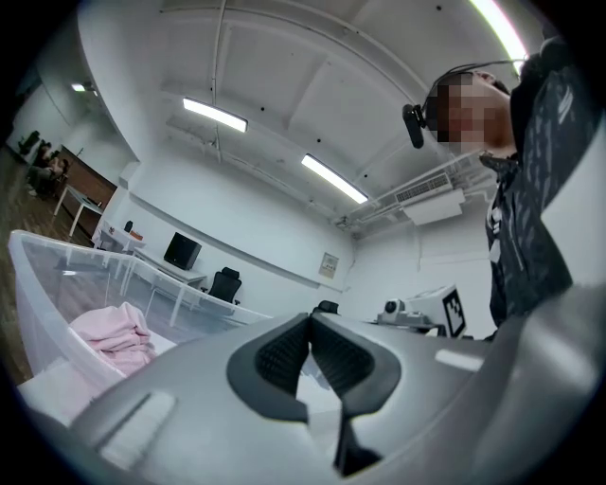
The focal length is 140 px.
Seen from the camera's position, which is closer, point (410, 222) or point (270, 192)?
point (410, 222)

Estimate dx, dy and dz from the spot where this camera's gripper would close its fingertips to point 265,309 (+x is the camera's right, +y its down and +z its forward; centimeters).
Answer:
(-83.3, 133.4, 257.3)

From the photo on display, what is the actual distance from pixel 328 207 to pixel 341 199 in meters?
0.368

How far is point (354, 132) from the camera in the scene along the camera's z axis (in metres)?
1.749

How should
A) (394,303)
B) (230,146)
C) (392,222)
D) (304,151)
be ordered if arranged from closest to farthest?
(394,303) < (304,151) < (230,146) < (392,222)

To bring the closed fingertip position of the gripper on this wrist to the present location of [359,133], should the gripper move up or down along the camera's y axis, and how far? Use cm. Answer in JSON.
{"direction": "up", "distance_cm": 164.9}

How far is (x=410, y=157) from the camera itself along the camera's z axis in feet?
5.664

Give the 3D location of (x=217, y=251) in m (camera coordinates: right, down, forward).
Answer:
(-1.737, 0.202, 2.525)

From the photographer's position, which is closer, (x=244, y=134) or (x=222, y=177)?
(x=244, y=134)

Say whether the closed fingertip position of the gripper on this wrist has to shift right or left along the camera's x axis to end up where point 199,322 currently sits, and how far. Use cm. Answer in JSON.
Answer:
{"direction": "left", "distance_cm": 37.1}

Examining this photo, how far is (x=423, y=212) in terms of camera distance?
188.1cm

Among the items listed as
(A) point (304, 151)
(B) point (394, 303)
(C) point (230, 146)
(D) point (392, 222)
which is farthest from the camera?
(D) point (392, 222)

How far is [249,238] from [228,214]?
65.0 centimetres

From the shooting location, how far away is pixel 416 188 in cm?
170.4

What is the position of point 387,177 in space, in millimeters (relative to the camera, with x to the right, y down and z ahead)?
(1455, -1138, 2227)

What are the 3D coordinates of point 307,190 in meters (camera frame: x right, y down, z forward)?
(0.022, -1.074, 2.942)

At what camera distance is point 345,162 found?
2.297m

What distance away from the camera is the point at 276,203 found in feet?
10.124

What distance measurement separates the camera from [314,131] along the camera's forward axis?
6.301 ft

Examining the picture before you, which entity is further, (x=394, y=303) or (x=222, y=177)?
(x=222, y=177)

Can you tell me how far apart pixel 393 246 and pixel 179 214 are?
4390 millimetres

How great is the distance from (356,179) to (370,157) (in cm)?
45.0

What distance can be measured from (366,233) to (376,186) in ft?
4.329

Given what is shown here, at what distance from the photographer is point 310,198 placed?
2916 mm

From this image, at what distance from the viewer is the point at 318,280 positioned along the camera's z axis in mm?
3187

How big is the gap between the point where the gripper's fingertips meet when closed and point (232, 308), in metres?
0.445

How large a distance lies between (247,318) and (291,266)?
257.3cm
